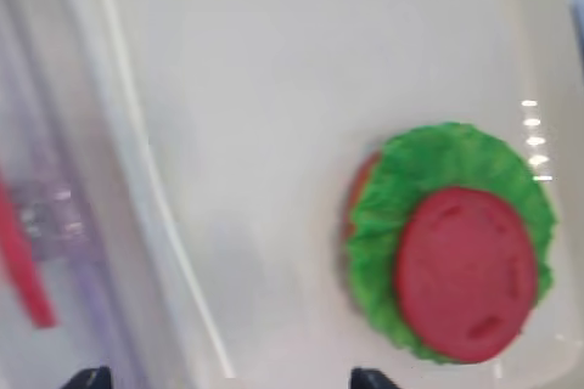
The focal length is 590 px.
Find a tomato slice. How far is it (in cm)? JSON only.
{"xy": [465, 265], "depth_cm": 28.5}
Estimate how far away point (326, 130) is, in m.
0.288
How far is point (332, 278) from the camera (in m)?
0.295
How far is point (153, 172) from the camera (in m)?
0.263
